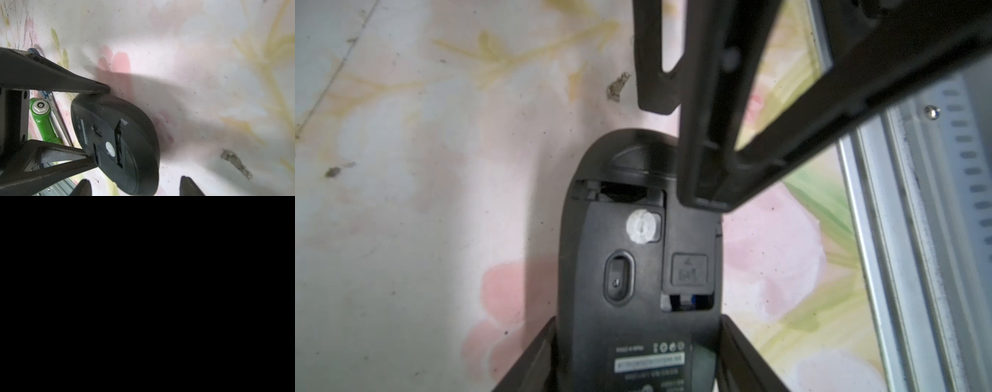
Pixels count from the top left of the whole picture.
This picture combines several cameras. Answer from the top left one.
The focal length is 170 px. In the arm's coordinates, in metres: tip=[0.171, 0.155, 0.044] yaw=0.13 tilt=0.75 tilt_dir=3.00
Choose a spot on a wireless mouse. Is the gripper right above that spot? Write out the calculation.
Wireless mouse: pixel (135, 138)
Spot straight below the gripper: (146, 177)
Gap right in the image ≈ -0.007 m
Gap up in the image ≈ 0.023 m
Image right, in the arm's axes = (cos(yaw), sin(yaw)) = (cos(0.13), sin(0.13)) = (0.992, 0.130)
Image up, in the arm's axes = (-sin(yaw), cos(yaw)) = (-0.130, 0.992)
Move = gap right × image right + gap up × image up = -0.007 × (0.992, 0.130) + 0.023 × (-0.130, 0.992) = (-0.010, 0.022) m
Target = tip + move = (0.171, 0.155) + (-0.010, 0.022) = (0.161, 0.177) m
Distance to move = √((-0.010)² + 0.022²) = 0.024 m
Lined up (within 0.02 m)? 0.024 ≥ 0.02, so no
